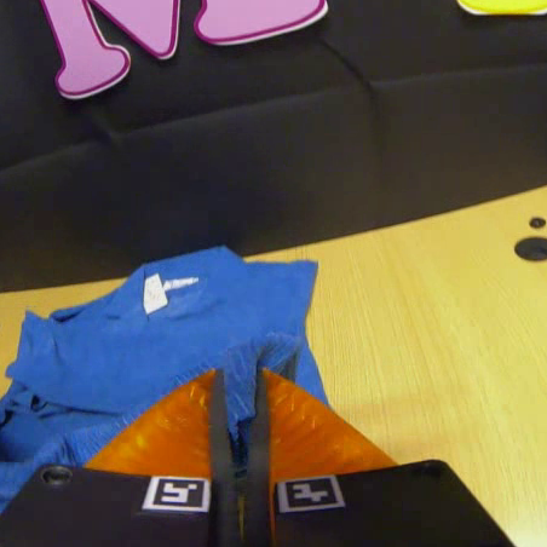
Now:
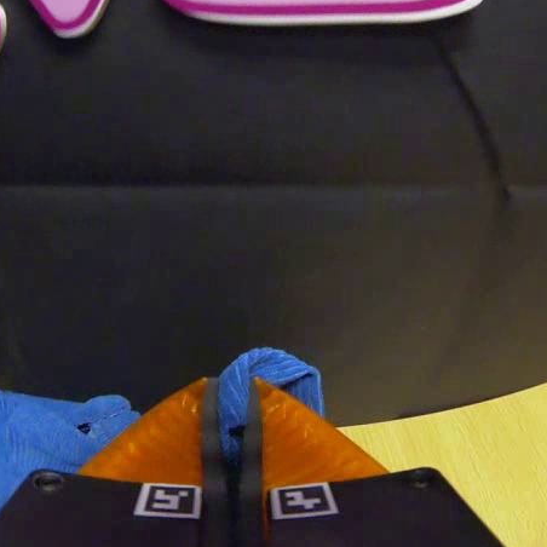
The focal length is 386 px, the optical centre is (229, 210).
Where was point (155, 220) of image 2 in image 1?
[219, 127]
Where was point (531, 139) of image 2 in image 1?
[376, 62]
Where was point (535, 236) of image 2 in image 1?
[398, 106]
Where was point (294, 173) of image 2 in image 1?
[270, 97]
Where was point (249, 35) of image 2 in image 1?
[238, 48]
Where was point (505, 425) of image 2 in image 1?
[438, 221]
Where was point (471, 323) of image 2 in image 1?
[382, 155]
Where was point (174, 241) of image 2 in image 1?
[229, 134]
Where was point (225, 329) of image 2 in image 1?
[261, 173]
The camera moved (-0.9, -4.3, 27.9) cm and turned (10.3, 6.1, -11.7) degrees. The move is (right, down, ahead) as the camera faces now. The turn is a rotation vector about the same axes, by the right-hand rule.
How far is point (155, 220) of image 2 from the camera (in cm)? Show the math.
Match in image 1: (219, 127)
Lens distortion: too large to triangulate
Depth by eye ≈ 19.9 cm
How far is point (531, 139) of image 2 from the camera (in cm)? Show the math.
Match in image 1: (376, 62)
Lens distortion: too large to triangulate
Depth by eye ≈ 15.9 cm
